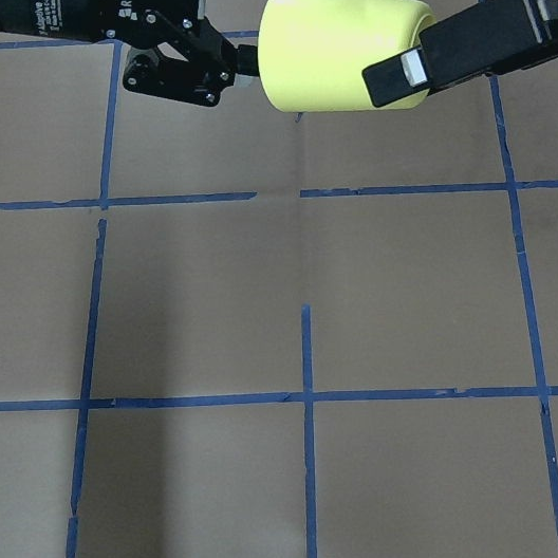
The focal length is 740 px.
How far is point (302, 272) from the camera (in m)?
0.841
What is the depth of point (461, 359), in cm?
79.4
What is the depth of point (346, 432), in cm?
76.9
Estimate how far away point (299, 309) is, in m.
0.826
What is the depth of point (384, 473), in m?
0.750
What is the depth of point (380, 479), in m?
0.747
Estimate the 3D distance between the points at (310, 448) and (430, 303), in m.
0.205
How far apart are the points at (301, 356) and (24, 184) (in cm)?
40.4
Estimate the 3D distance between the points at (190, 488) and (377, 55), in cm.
53.8
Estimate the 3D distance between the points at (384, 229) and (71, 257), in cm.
36.8
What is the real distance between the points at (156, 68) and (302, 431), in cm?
47.0
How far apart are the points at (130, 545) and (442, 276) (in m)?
0.431
